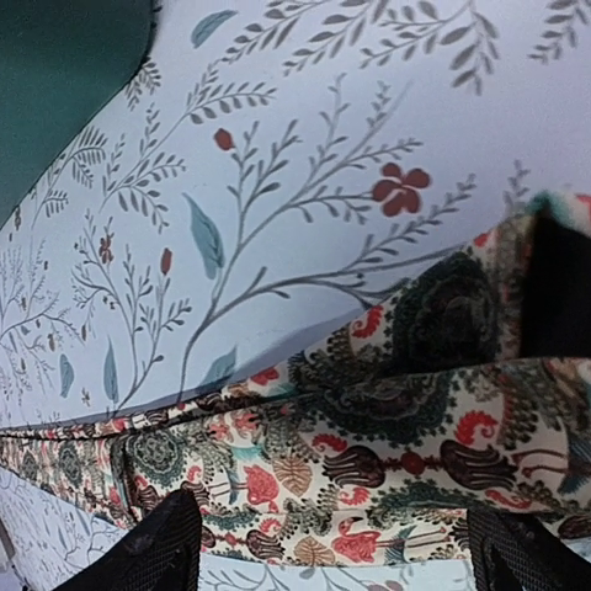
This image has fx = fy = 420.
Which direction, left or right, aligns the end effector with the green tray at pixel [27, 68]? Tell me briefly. Confirmed: left.
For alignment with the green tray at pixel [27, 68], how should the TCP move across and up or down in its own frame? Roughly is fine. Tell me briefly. Move 4 inches left and 4 inches up.
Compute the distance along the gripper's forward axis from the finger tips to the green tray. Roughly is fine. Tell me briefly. Approx. 3 inches.
